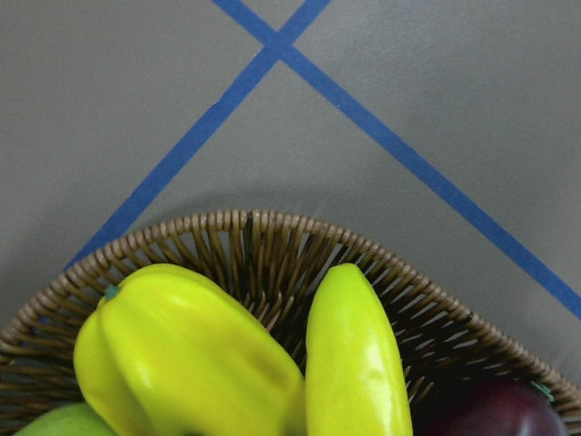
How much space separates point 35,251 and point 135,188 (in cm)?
5.5

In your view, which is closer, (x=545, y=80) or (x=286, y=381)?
(x=286, y=381)

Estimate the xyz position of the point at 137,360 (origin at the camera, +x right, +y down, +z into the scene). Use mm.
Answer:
(-49, 46, 135)

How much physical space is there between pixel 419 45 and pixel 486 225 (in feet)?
0.337

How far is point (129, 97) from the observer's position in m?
0.205

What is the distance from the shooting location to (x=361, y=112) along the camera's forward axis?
8.60 inches

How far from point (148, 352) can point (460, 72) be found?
0.205 metres

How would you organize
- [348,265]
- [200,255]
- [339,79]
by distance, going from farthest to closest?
1. [339,79]
2. [200,255]
3. [348,265]

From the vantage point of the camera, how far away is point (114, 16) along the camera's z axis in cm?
20.5

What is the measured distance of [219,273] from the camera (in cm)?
19.3

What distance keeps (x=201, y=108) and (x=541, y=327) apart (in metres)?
0.215

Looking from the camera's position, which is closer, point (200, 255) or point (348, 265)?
point (348, 265)

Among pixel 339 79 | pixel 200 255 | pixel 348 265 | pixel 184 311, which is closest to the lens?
pixel 184 311

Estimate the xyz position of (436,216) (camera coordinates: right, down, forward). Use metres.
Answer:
(0.077, 0.000, 0.222)

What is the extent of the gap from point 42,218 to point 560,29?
29.1 cm

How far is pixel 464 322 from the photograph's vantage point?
0.181 metres

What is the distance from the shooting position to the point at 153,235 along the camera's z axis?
0.567 ft

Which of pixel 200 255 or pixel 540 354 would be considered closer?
pixel 200 255

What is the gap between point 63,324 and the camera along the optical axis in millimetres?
175

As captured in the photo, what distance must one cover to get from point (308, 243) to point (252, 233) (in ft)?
0.081

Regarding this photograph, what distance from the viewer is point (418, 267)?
0.721 feet

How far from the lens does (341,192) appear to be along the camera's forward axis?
8.50 inches

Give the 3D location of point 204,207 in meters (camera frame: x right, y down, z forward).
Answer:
(-0.043, -0.004, 0.207)
